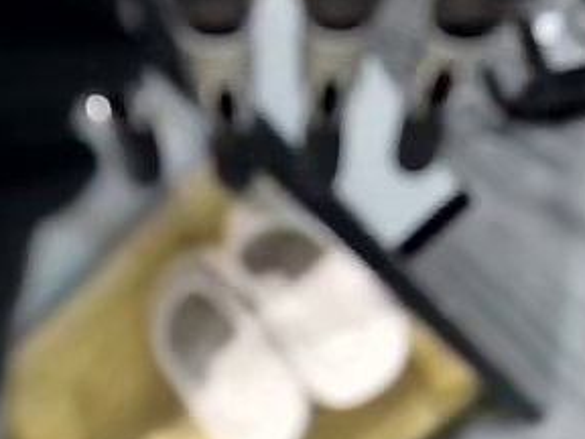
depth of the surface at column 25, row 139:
94 millimeters
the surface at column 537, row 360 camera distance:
665 millimeters
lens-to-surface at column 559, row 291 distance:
702 millimeters
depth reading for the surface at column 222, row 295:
494 millimeters
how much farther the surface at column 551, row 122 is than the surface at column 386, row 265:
442 millimeters
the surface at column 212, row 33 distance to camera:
130 millimeters
